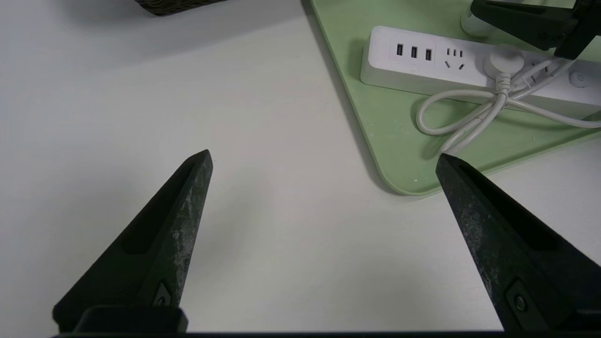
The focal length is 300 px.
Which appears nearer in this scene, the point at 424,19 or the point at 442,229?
the point at 442,229

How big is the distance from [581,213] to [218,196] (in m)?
0.349

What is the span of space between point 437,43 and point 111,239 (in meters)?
0.354

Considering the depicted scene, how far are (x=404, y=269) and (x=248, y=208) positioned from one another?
15.1 centimetres

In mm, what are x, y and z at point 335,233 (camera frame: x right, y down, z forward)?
(32, 57, 276)

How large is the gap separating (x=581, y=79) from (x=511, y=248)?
0.316m

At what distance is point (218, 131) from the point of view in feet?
0.967

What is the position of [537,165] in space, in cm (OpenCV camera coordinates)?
(23.8, -0.5, 30.0)

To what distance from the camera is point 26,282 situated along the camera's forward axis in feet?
0.839

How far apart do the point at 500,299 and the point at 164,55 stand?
1.115 feet

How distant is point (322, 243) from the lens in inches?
10.77

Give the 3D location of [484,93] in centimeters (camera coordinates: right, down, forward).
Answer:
(17.1, -7.2, 27.8)

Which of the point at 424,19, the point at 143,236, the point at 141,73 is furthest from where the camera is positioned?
the point at 424,19

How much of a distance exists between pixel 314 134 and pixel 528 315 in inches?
9.41

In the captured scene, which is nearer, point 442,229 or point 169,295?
point 169,295

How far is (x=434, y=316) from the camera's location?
26.2cm

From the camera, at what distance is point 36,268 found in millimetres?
259

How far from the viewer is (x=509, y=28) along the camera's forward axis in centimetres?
25.5

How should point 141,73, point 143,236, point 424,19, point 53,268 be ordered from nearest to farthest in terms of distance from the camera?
1. point 143,236
2. point 53,268
3. point 141,73
4. point 424,19

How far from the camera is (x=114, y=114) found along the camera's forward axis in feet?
0.966

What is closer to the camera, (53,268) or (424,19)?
(53,268)

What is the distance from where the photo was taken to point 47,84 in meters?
0.299

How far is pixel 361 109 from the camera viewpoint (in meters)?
0.303
